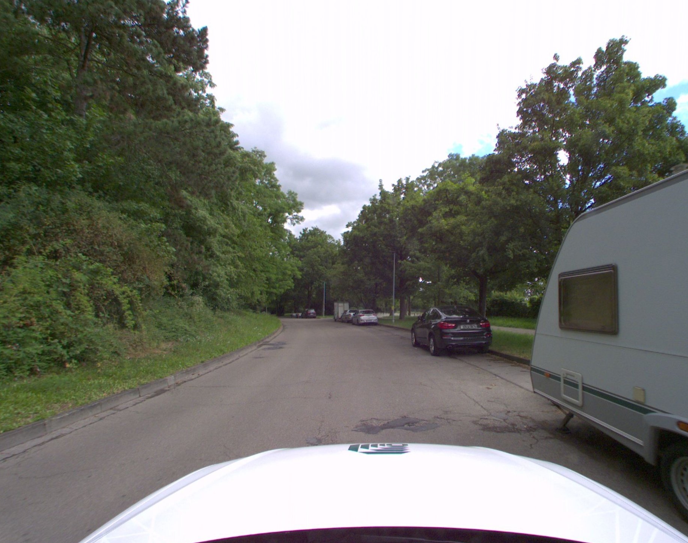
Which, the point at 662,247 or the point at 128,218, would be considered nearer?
the point at 662,247

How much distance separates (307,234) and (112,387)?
6809 cm

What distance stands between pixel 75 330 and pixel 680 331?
9.01m

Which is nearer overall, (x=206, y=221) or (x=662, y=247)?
(x=662, y=247)

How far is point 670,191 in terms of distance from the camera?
2.50 m

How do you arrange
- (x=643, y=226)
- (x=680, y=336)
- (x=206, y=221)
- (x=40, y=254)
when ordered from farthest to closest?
(x=206, y=221)
(x=40, y=254)
(x=643, y=226)
(x=680, y=336)

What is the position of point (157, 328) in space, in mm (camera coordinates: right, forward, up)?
(-5144, 10583, -1616)

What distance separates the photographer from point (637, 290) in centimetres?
277

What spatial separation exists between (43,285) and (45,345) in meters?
1.07

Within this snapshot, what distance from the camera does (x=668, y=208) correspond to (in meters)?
2.50

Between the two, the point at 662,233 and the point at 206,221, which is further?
the point at 206,221

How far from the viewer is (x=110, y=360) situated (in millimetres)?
8081

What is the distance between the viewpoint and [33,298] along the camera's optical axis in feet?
22.6

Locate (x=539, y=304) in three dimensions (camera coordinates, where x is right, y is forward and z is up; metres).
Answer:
(2.47, 4.38, -0.42)

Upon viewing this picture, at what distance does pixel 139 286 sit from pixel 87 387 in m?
3.64

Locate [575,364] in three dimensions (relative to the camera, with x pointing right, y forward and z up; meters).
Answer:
(2.45, 3.57, -0.97)

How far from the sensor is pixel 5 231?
26.1 ft

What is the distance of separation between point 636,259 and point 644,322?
0.51 meters

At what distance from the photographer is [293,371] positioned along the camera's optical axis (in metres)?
9.01

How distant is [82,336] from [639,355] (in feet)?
28.8

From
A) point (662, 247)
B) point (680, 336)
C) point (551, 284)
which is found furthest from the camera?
point (551, 284)

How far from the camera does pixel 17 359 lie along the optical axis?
20.5 ft

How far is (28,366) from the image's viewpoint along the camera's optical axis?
21.2 ft
